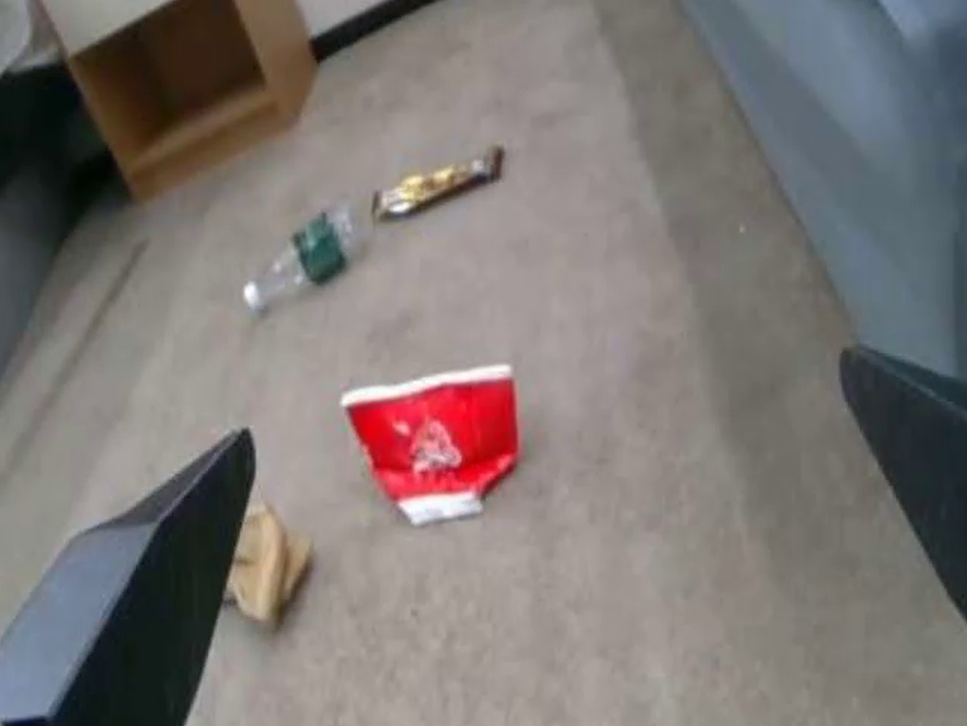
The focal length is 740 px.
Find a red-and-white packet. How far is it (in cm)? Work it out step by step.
Location: (439, 433)
Edge pixels: (369, 459), (516, 434)
Span in the image = √((516 − 369)² + (459 − 434)²) = 149 px
Actual span ≈ 14.0 cm
Depth = focal length × actual span / span in the image = 740 × 14.0 / 149 = 69.5 cm
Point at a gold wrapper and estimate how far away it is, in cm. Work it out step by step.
Location: (424, 189)
Edge pixels: (372, 210), (502, 158)
Span in the image = √((502 − 372)² + (210 − 158)²) = 140 px
Actual span ≈ 20.3 cm
Depth = focal length × actual span / span in the image = 740 × 20.3 / 140 = 107.3 cm
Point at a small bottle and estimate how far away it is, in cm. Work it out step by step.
Location: (334, 237)
Edge pixels: (249, 307), (369, 211)
Span in the image = √((369 − 249)² + (307 − 211)²) = 154 px
Actual span ≈ 21.2 cm
Depth = focal length × actual span / span in the image = 740 × 21.2 / 154 = 101.9 cm
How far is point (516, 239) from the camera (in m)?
0.93
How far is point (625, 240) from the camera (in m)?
0.84
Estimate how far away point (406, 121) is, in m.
1.34
